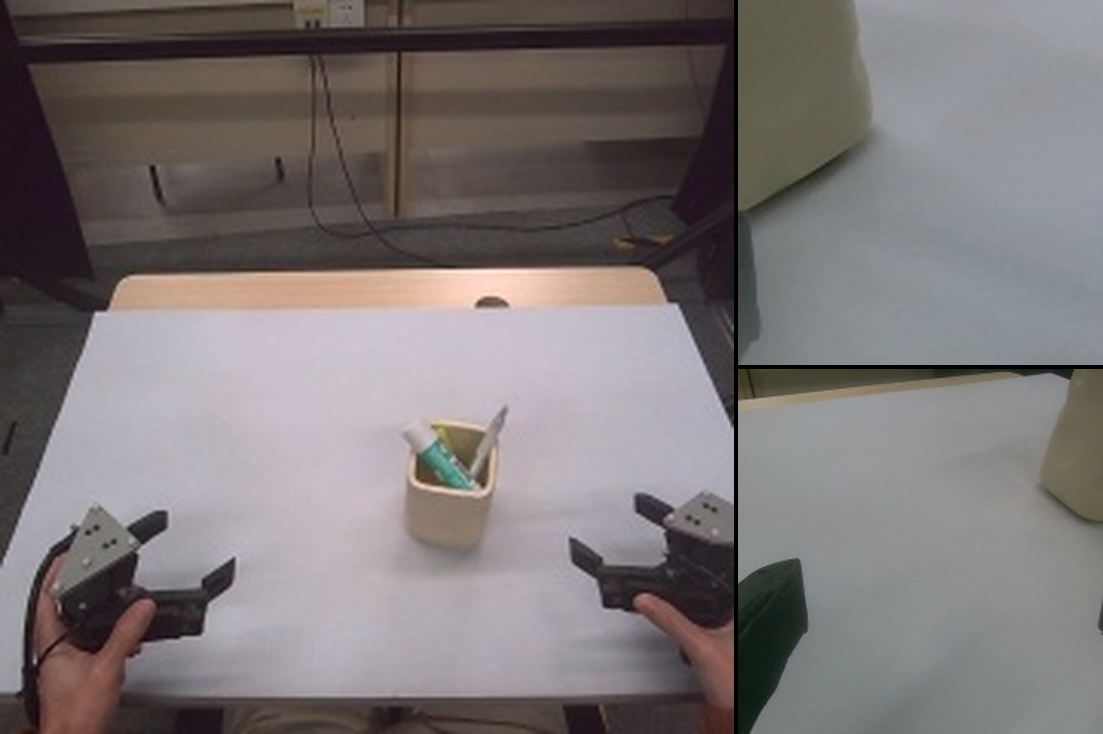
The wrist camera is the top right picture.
Is pixel (808, 265) farther from the camera than pixel (1011, 153), or is it the other way around? Answer in a sentence.
Answer: Given pixel (808, 265) and pixel (1011, 153), the farther one from the lens is pixel (1011, 153).
Seen from the camera, which is farther off, pixel (814, 174) or pixel (1011, 254)? Answer in a sentence.
Answer: Ranking pixel (814, 174) and pixel (1011, 254) by depth, the farther comes out as pixel (814, 174).
Tell me the distance between pixel (1011, 153) and pixel (814, 174). Answer in a sentence.
Answer: Pixel (1011, 153) and pixel (814, 174) are 7.2 cm apart.
Find the distance between pixel (920, 294) and the camera. Answer in a sentence.
Answer: From the lens, pixel (920, 294) is about 16.7 cm away.
